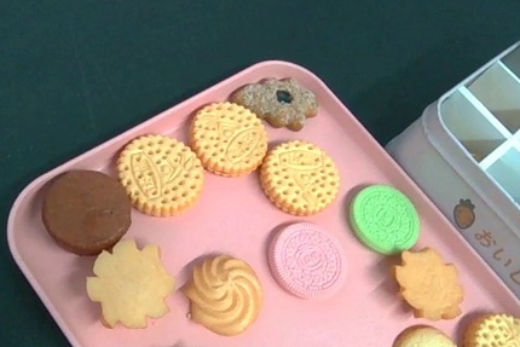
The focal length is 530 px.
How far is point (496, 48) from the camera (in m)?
0.417
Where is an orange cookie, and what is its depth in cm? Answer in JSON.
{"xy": [298, 168], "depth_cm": 30.8}
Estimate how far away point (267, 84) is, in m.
0.332
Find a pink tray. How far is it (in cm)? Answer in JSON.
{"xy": [312, 340], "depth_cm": 27.6}
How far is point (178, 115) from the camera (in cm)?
30.9
